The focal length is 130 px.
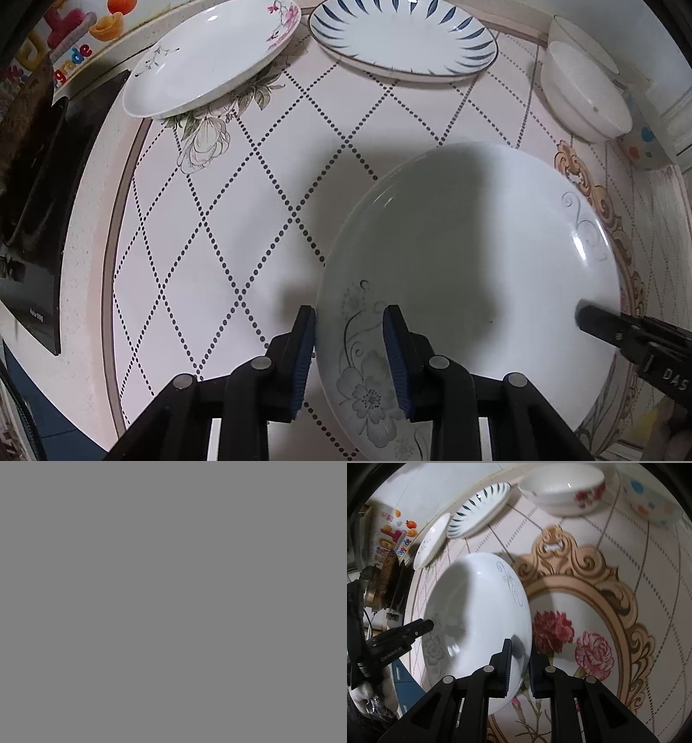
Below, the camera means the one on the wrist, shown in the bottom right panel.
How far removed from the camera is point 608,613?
0.102 meters

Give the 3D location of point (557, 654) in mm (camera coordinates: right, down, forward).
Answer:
(36, 43, 118)

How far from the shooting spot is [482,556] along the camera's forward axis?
14.7cm

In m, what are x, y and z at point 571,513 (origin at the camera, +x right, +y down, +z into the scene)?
(0.064, -0.117, 0.124)

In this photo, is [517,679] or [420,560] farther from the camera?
[420,560]

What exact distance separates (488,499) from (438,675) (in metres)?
0.390

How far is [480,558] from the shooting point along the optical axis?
0.150 meters

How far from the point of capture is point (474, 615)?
0.172 metres

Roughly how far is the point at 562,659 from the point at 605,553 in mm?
119

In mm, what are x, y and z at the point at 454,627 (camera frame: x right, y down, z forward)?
(-99, 28, 187)

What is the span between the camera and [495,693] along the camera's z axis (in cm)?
6.5

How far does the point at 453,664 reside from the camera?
0.174 m

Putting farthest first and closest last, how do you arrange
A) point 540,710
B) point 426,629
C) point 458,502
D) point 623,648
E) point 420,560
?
point 420,560 → point 458,502 → point 426,629 → point 540,710 → point 623,648

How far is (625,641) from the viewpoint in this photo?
0.090 metres

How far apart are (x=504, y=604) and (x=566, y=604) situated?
64 millimetres

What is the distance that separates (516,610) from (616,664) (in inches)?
4.25

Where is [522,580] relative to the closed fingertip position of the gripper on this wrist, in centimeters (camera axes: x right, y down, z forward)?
(0.3, -6.9, 2.2)

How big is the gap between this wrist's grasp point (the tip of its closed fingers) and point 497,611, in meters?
0.047

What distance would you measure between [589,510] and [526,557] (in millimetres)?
104

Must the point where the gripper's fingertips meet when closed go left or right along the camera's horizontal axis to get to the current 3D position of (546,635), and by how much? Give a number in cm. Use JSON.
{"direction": "right", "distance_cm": 2.6}

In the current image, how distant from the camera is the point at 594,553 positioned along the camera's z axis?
11.7 cm

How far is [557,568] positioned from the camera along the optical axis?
134 mm

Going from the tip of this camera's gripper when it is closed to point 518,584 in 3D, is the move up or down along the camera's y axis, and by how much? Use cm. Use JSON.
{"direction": "up", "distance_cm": 5.7}

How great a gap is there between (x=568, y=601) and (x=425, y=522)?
604mm

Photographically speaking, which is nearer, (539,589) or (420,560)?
(539,589)

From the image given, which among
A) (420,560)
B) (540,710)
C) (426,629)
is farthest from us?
(420,560)

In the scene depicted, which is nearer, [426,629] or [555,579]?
[555,579]
